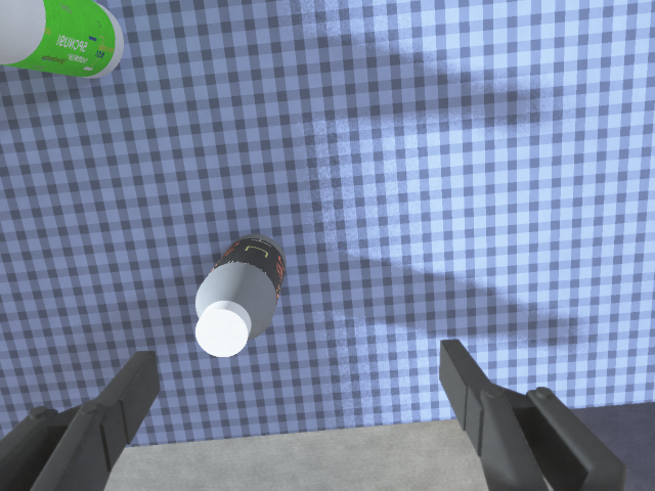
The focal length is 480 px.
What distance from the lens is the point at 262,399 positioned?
441mm

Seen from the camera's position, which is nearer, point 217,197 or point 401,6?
point 401,6

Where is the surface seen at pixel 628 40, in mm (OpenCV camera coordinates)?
(226, -154, 362)

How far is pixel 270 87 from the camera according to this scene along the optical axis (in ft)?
1.216

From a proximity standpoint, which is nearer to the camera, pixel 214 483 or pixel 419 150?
pixel 419 150

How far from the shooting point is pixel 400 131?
37.9 cm

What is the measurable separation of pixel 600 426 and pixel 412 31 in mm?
1290

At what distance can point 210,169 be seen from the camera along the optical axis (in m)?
0.387

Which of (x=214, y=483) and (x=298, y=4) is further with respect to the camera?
(x=214, y=483)

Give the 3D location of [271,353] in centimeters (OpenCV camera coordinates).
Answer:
(-5.0, 9.6, 42.9)

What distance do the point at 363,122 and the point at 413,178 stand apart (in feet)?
0.198

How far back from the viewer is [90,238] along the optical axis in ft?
1.319

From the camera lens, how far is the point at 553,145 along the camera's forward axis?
382 mm

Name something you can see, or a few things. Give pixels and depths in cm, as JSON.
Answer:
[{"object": "bottle", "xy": [239, 295], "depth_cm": 29.4}]

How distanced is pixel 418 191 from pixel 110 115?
0.821 ft

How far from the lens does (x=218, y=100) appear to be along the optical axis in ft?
1.225

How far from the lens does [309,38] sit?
36.2cm

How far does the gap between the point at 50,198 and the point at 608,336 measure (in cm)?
48.8
